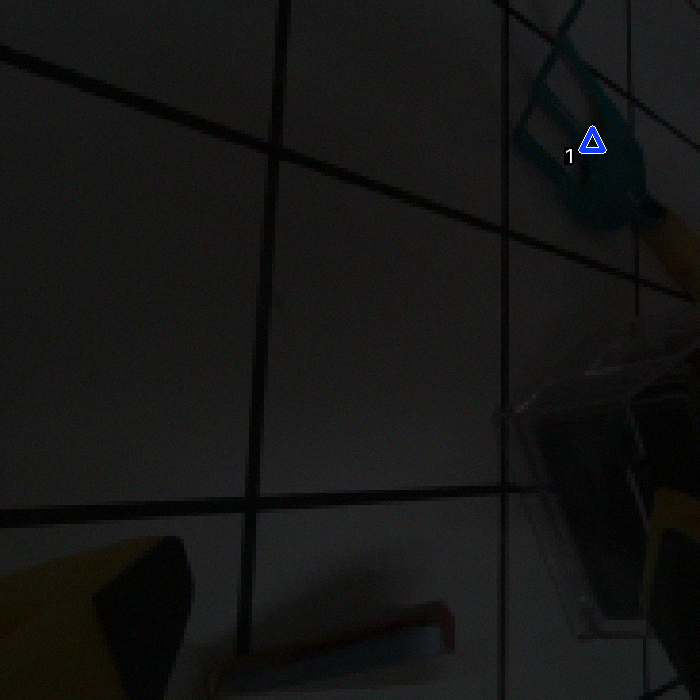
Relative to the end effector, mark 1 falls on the right.
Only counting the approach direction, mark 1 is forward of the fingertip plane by 215 millimeters.
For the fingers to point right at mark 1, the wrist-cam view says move up.
